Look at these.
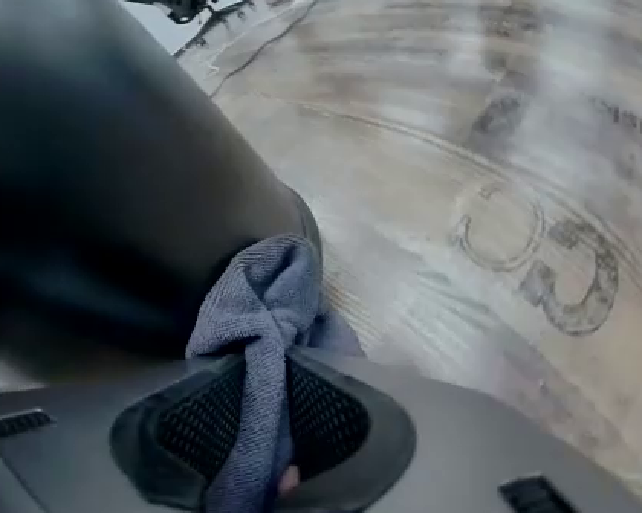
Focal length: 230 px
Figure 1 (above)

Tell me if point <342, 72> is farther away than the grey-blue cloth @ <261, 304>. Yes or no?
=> yes
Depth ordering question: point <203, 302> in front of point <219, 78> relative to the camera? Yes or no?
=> yes
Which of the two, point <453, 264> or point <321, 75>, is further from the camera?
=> point <321, 75>
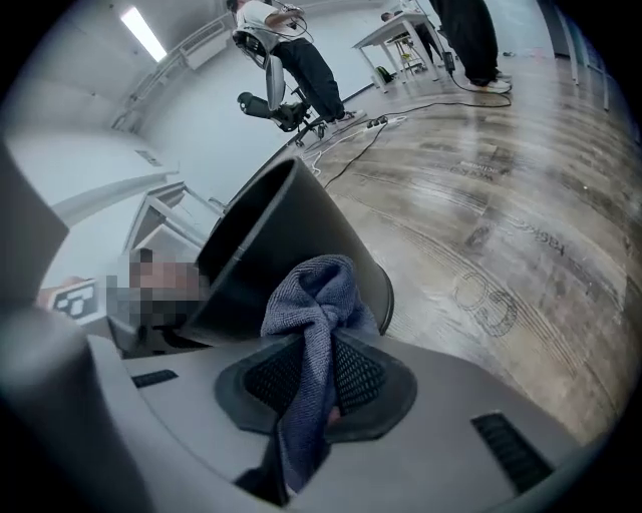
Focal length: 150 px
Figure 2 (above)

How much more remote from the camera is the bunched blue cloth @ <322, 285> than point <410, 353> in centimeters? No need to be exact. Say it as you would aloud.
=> five centimetres
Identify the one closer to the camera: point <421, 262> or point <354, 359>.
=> point <354, 359>
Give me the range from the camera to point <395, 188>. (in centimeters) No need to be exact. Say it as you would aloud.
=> thirty-nine centimetres
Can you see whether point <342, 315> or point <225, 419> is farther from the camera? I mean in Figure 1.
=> point <342, 315>
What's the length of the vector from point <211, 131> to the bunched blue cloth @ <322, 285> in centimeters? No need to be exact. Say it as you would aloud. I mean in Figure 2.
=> three hundred eighty-three centimetres
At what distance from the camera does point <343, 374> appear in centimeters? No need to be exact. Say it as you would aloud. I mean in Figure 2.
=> eight centimetres
